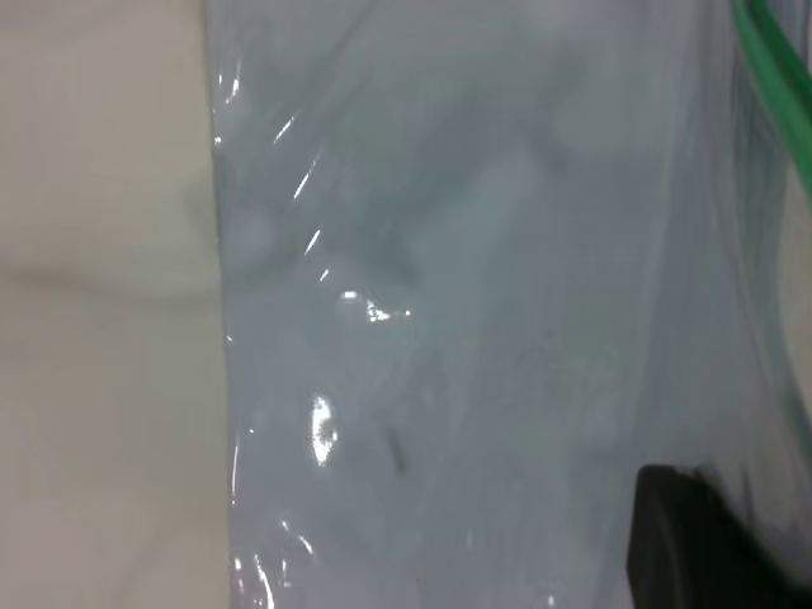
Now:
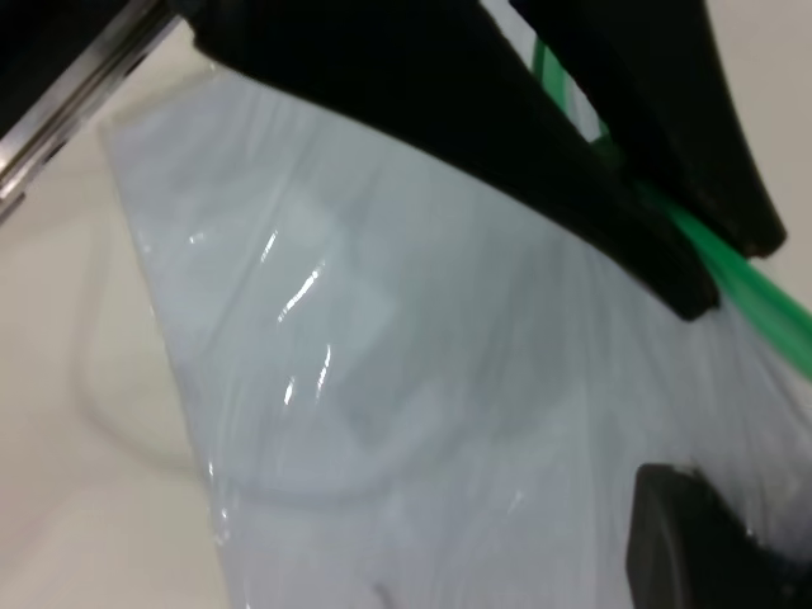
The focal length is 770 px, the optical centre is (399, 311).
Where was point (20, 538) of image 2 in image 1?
out of view
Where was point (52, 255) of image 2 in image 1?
out of view
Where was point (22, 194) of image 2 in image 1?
out of view
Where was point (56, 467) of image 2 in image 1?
out of view
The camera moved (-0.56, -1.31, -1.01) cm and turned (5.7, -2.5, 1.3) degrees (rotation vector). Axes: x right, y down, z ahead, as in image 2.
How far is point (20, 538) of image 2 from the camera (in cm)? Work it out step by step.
Same point in image 1: out of view, so can't triangulate
Estimated depth: about 29.5 cm
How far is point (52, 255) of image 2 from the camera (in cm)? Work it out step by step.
Same point in image 1: out of view, so can't triangulate
Estimated depth: about 33.2 cm
